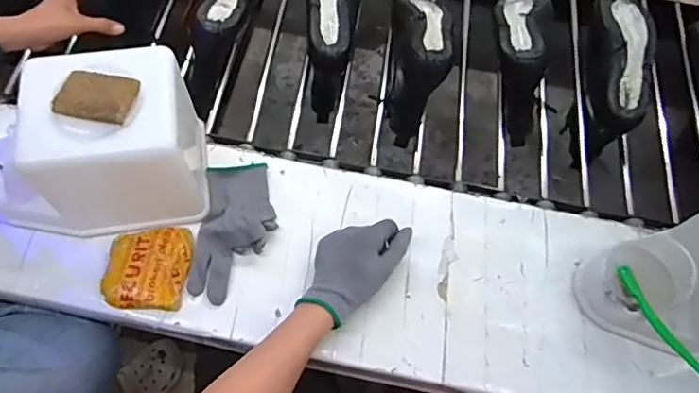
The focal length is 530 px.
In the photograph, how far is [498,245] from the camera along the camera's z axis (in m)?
0.637

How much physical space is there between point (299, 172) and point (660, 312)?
435 millimetres

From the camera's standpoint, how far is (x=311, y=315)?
52.9 cm

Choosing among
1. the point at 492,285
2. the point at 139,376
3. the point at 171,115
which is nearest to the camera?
the point at 171,115

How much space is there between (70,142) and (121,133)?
46mm

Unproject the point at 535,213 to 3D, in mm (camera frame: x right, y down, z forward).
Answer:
(228, 21, 655)

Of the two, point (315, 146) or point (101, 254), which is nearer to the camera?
point (101, 254)

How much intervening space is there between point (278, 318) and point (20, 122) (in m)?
0.320

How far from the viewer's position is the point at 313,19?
2.413 ft

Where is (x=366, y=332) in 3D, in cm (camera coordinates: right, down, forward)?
(1.8, 14.8, 57.9)

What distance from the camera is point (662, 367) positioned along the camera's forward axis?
578 mm

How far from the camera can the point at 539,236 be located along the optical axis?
645 mm

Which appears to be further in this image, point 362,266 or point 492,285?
point 492,285

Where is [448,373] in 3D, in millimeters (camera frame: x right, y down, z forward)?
(106, 190, 573)

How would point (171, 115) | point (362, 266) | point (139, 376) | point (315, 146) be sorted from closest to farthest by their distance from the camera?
point (171, 115)
point (362, 266)
point (315, 146)
point (139, 376)

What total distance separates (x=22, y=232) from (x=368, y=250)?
0.399m

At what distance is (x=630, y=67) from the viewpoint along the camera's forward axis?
2.347ft

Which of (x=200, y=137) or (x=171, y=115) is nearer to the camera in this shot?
(x=171, y=115)

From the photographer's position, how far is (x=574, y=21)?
869 millimetres

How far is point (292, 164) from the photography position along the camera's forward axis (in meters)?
0.666

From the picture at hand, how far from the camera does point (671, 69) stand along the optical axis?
2.716ft

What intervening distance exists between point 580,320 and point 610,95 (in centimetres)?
30.9

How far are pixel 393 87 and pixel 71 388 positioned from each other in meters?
0.545
